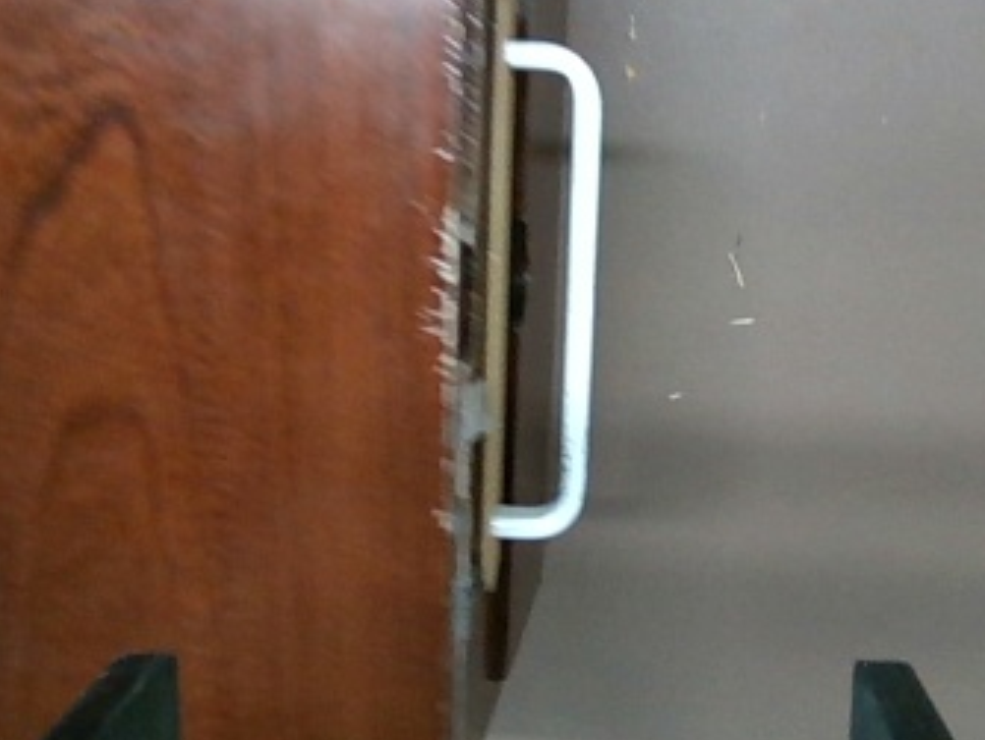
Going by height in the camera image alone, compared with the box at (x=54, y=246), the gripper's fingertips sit lower.
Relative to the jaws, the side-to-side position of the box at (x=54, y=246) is 147 mm left.
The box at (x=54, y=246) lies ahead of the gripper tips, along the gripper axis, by 173 mm.
